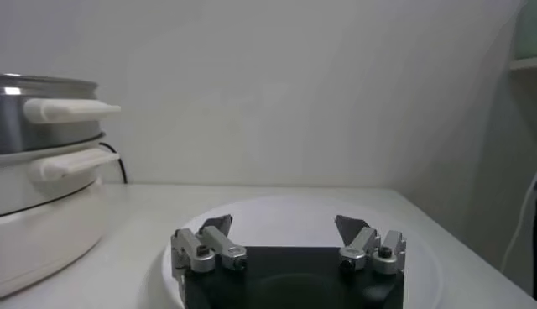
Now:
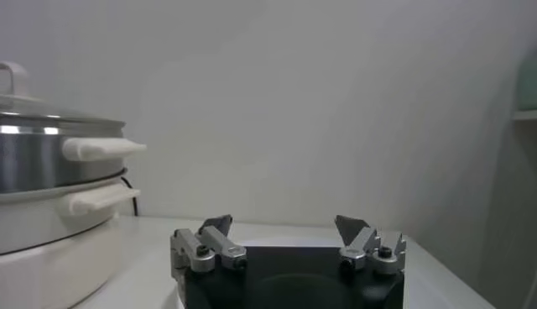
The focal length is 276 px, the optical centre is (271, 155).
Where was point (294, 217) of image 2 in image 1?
[284, 179]
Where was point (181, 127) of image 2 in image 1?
[164, 90]
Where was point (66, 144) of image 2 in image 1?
[27, 104]
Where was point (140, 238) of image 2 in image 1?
[129, 204]
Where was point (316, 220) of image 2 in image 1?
[307, 180]
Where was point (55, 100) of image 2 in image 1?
[26, 64]
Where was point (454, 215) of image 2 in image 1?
[443, 171]
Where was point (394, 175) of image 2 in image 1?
[385, 133]
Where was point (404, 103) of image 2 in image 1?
[396, 57]
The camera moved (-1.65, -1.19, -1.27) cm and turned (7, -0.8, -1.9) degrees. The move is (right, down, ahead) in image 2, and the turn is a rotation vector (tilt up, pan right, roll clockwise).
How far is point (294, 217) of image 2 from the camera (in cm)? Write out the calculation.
Same point in image 1: (284, 179)
Lens distortion: small
Corrected for the turn = (284, 179) rotated by (-7, 0.8, 1.9) degrees = (287, 214)
Disparity in x = 287 - 294 = -7 px, too small to triangulate
Estimated depth: about 64.2 cm
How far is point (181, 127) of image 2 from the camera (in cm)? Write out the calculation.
Same point in image 1: (164, 90)
Lens distortion: small
Corrected for the turn = (164, 90) rotated by (-7, 0.8, 1.9) degrees = (172, 122)
Disparity in x = 172 - 181 = -9 px, too small to triangulate
Estimated depth: about 63.9 cm
